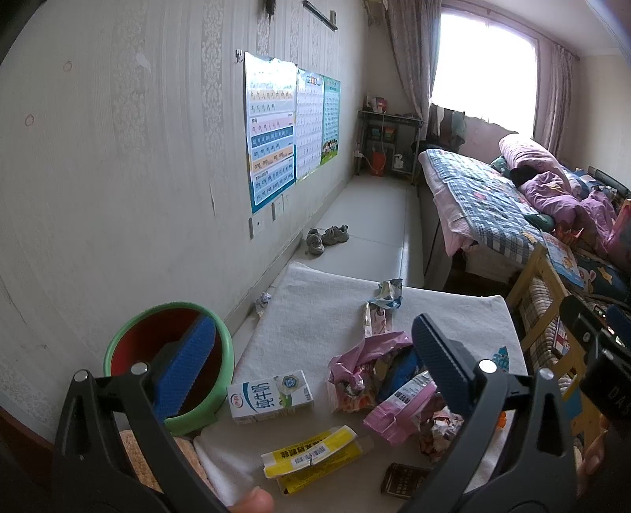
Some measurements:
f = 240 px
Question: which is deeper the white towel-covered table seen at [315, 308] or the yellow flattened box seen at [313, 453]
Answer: the white towel-covered table

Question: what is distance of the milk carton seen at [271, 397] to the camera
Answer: about 26.9 cm

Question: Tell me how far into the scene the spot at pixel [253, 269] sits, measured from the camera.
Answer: about 98.5 cm

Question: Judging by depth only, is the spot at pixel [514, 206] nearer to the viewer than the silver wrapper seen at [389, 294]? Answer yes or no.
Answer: no

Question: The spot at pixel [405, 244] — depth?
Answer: about 146.4 cm

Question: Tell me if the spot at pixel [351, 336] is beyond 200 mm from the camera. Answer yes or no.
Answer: yes

